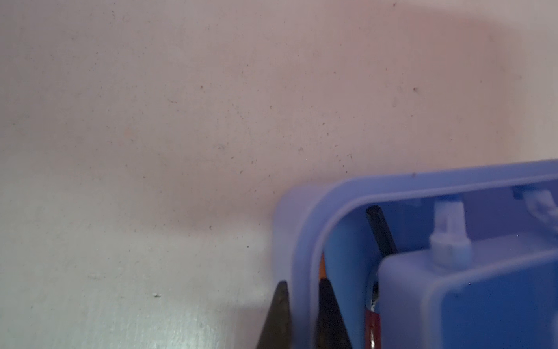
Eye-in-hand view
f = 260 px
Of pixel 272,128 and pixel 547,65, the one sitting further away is pixel 547,65.
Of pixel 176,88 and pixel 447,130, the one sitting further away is pixel 447,130.
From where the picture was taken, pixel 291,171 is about 16 cm away.
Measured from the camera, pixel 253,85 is 15 cm away.
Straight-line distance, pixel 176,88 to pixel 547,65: 28 cm.
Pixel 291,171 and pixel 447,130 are 11 cm apart.
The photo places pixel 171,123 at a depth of 14 cm.
